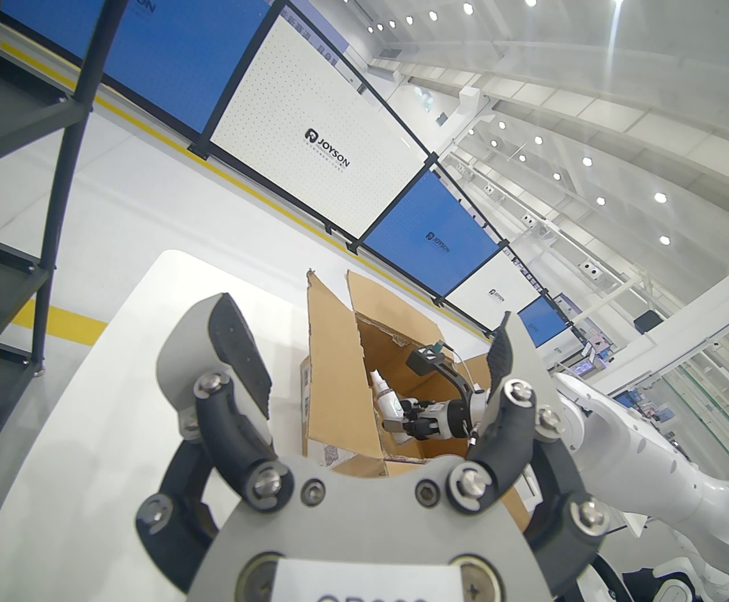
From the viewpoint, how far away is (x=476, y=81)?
6792 mm

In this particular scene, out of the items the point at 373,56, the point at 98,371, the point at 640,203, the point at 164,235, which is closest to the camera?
the point at 98,371

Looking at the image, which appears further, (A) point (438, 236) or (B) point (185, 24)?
(A) point (438, 236)

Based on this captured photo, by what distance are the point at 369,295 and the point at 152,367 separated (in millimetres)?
359

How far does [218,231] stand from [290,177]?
940mm

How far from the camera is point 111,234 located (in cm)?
106.7

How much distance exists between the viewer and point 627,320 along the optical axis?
5690 mm

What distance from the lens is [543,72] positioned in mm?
5332

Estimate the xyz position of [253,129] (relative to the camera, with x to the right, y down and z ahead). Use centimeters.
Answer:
(-86.3, -127.5, 195.9)

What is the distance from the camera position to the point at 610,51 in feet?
13.24

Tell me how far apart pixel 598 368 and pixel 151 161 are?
7.62 meters

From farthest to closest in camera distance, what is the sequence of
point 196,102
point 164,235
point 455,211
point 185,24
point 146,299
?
1. point 455,211
2. point 196,102
3. point 185,24
4. point 164,235
5. point 146,299

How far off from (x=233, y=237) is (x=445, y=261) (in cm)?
226.2

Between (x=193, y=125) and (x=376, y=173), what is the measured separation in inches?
55.81

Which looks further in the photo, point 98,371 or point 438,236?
point 438,236

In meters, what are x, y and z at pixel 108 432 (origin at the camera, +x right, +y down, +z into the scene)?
(-0.279, 0.140, 0.270)

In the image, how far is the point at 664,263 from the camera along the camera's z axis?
5.44m

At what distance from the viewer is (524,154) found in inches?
280.86

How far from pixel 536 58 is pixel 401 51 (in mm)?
4518

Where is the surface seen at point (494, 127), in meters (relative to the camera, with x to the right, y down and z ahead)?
(3.439, -4.823, 7.311)

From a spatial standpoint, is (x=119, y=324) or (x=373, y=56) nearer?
(x=119, y=324)

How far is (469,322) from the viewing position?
3951 mm

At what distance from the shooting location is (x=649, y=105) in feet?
13.44
